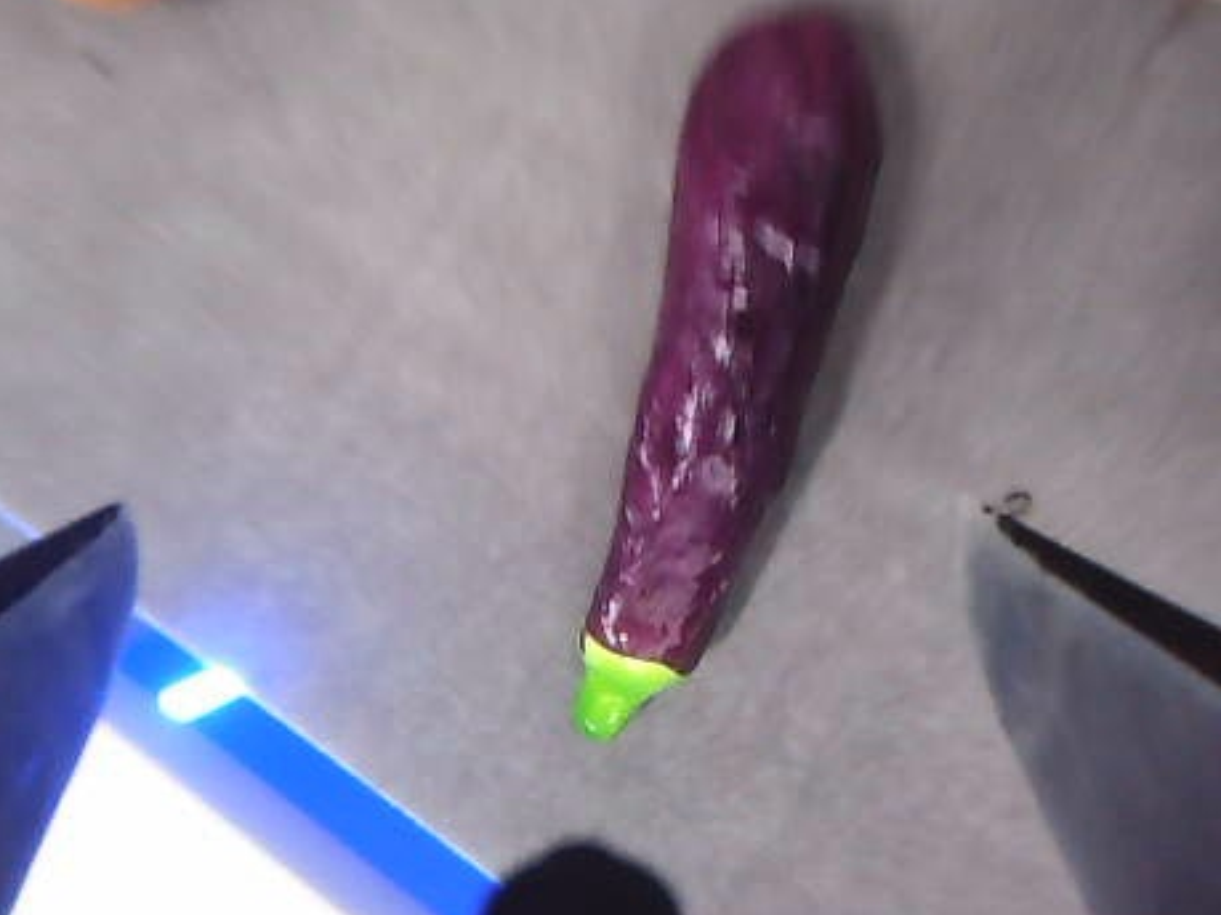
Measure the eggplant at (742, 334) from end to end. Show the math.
Physical size ≈ 15.0 cm
Edge pixels: (674, 683), (806, 12)
Size in the image = √((806 - 674)² + (683 - 12)²) = 684 px
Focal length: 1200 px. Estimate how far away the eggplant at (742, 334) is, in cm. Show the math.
Distance = focal length × physical size / size in the image = 1200 × 15.0 / 684 = 26.3 cm
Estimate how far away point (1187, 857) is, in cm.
7.6
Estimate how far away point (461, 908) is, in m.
0.30
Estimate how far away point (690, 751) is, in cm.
28.6
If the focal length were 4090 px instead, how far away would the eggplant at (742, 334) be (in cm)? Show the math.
Distance = focal length × physical size / size in the image = 4090 × 15.0 / 684 = 89.7 cm
